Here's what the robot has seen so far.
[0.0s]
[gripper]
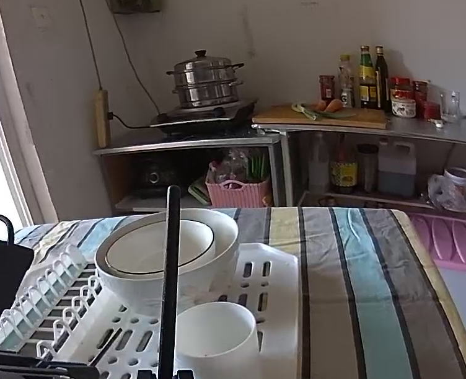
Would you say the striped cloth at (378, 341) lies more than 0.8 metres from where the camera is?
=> Nope.
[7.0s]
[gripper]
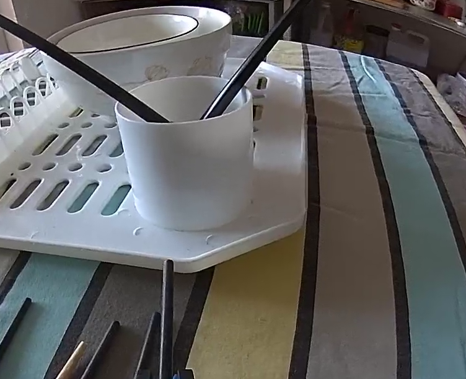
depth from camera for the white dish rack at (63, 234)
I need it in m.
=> 0.19 metres.
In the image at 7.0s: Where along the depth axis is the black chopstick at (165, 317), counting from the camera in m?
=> 0.13 metres.
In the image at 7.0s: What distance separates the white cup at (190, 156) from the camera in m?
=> 0.17 metres.
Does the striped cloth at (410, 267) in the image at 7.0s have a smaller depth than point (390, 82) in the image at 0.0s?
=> Yep.
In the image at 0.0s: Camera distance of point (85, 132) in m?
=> 1.42 metres.
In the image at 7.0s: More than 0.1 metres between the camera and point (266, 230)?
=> Yep.
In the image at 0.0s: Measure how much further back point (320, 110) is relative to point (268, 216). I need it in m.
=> 0.69 metres.
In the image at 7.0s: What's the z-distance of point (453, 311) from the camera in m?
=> 0.18 metres.
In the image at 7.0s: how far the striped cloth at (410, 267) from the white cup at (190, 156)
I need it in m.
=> 0.13 metres.
